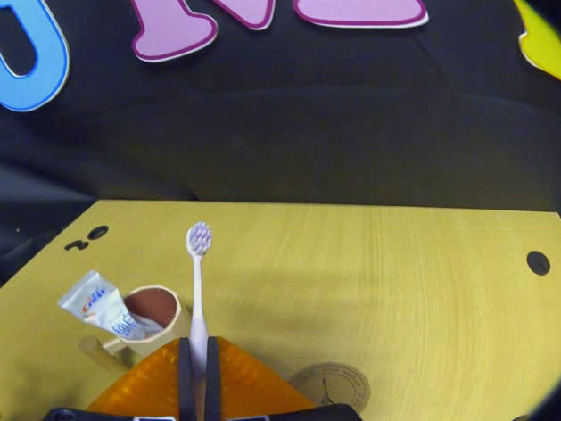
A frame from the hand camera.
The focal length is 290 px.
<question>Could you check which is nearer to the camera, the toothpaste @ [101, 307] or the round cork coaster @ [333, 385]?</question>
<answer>The toothpaste.</answer>
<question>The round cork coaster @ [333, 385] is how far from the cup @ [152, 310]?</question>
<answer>21.4 centimetres.</answer>
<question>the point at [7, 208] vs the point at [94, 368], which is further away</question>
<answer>The point at [7, 208].</answer>
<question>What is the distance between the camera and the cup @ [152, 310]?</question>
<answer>26.2 centimetres.</answer>
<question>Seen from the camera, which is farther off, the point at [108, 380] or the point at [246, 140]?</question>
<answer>The point at [246, 140].</answer>
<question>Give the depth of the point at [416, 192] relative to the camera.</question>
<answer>43.9 centimetres.</answer>
